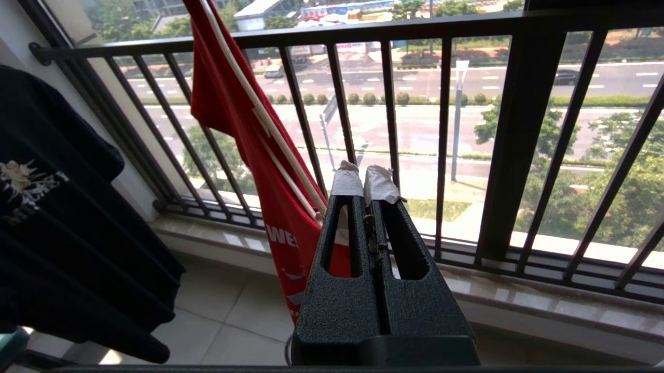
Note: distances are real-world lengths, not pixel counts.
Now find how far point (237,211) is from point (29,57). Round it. About 93 cm
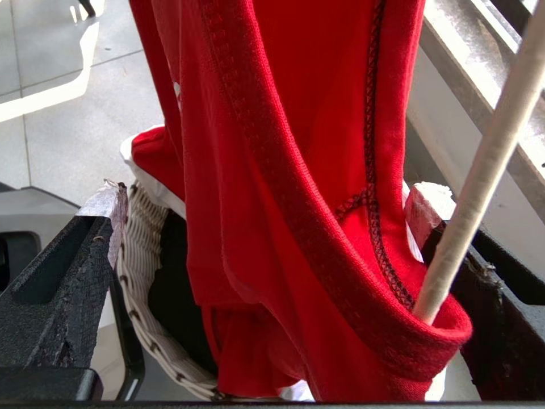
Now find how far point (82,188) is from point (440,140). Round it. About 76 cm
